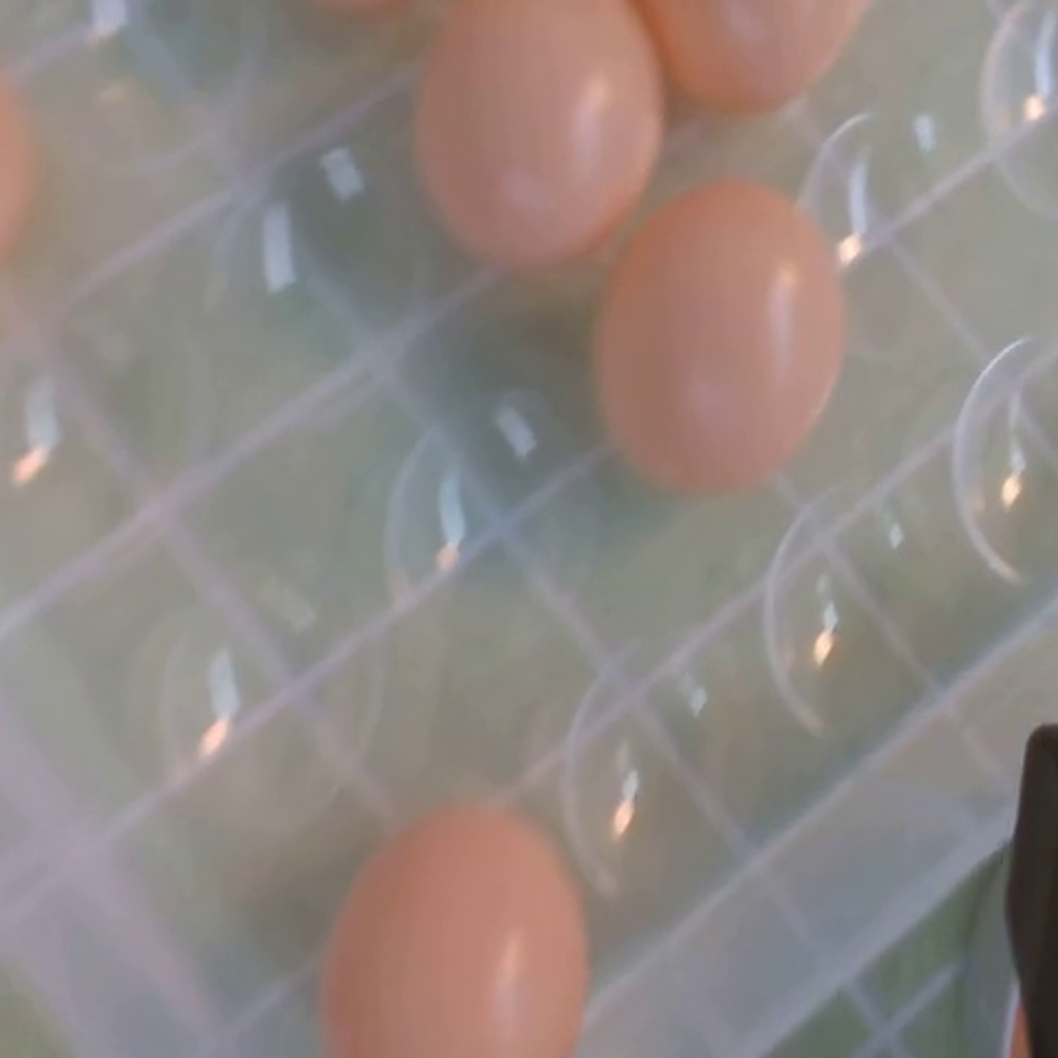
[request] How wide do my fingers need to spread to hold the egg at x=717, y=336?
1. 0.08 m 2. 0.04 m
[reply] 2. 0.04 m
